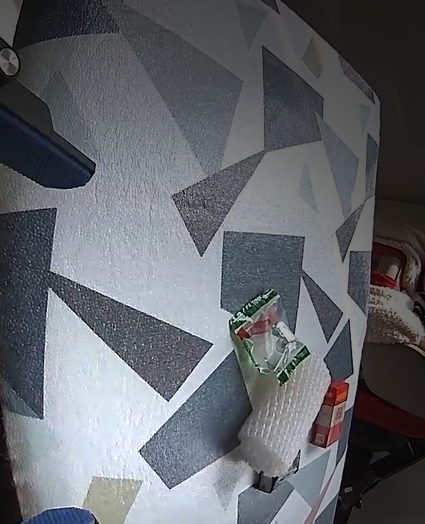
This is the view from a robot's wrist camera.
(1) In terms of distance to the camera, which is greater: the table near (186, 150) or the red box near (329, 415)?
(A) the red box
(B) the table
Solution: (A)
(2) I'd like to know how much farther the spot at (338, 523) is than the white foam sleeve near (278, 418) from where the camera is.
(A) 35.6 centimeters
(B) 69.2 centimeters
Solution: (B)
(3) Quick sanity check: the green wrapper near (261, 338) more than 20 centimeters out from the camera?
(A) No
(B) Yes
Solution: (B)
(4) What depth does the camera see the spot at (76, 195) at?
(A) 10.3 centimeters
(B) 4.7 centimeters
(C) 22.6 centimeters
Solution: (C)
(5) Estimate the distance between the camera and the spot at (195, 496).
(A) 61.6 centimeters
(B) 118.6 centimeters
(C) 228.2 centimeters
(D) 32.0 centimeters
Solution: (D)
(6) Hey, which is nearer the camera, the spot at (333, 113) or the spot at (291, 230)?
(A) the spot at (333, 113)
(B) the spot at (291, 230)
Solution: (B)
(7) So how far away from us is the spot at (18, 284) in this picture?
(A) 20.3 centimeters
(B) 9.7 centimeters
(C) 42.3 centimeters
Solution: (A)
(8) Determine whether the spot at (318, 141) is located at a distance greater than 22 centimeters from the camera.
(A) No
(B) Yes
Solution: (B)
